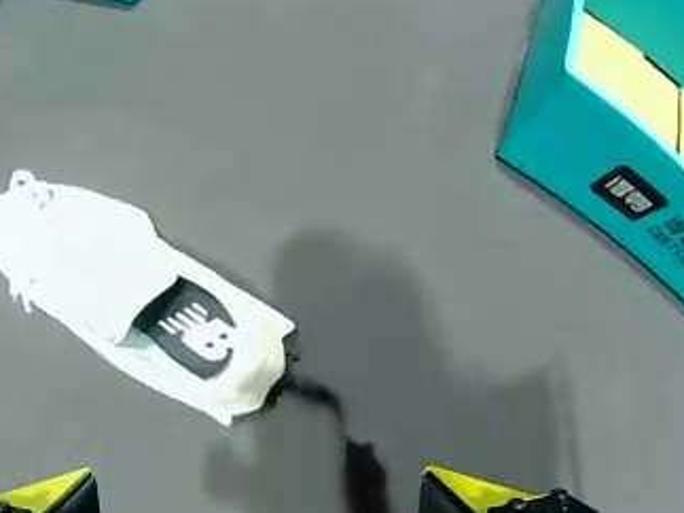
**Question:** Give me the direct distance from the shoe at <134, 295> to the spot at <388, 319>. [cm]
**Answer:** 19.3

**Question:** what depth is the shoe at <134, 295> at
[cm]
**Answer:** 24.3

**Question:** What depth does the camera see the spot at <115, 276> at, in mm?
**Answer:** 242

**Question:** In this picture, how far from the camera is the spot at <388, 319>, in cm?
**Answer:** 35.1

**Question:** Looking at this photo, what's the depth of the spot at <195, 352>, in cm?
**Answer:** 29.3

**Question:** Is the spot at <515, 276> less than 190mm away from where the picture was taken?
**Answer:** no

